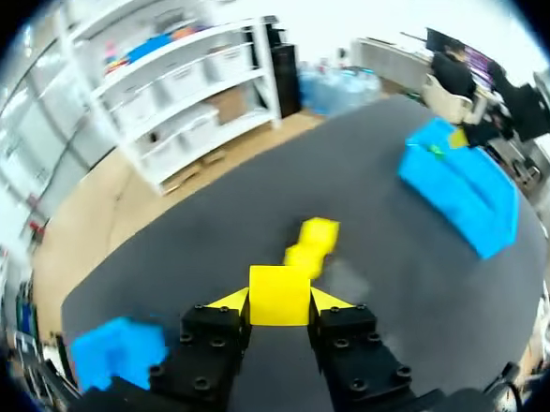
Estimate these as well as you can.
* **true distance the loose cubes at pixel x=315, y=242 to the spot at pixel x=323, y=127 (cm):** 26.5
